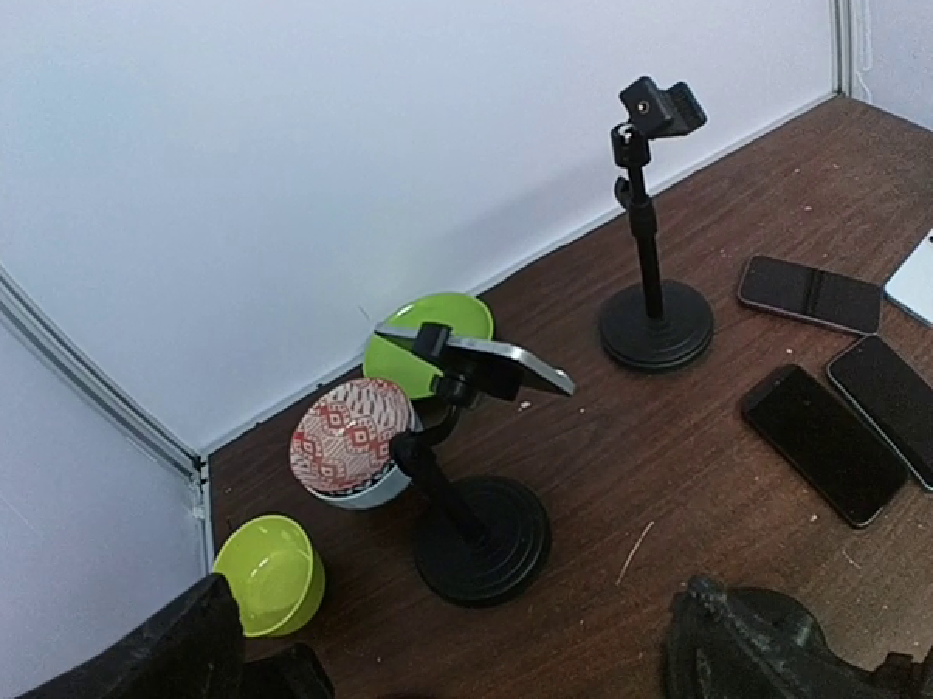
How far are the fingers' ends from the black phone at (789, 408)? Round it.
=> 38 centimetres
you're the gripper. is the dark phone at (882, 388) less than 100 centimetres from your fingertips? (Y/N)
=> Y
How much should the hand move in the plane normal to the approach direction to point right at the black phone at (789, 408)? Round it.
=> 27 centimetres right / 11 centimetres down
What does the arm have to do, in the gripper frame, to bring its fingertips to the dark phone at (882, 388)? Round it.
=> 35 centimetres right / 8 centimetres down / 23 centimetres forward
